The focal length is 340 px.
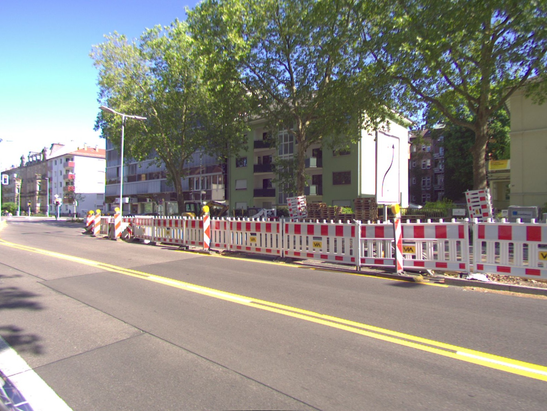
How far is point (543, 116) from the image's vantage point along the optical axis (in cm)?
2394

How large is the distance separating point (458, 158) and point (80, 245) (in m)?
61.8

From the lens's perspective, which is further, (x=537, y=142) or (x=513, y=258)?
(x=537, y=142)

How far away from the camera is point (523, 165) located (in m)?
24.5

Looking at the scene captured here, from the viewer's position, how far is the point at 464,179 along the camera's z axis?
5911 cm

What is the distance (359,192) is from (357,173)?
1831 mm

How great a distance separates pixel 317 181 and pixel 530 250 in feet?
78.2

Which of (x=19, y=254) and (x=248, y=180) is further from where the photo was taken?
(x=248, y=180)

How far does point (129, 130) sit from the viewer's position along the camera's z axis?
112 ft

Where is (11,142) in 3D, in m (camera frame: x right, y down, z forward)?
(-28.24, -6.57, 35.90)

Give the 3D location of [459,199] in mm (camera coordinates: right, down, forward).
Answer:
(34653, -1113, 64505)

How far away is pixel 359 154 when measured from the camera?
32.3 m

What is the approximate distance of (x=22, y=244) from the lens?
48.0ft

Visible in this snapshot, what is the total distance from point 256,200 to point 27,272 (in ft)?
111

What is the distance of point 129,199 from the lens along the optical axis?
56.1m

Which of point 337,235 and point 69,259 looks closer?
point 337,235

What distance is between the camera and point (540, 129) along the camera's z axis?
23945 mm

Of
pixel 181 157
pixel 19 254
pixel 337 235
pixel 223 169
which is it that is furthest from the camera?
pixel 223 169

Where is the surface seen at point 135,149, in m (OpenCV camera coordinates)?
(-15.78, -6.20, 38.63)

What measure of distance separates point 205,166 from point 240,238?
25.1m

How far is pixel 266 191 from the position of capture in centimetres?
3916

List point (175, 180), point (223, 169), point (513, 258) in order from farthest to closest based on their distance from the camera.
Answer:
1. point (223, 169)
2. point (175, 180)
3. point (513, 258)

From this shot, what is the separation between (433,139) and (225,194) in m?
44.0
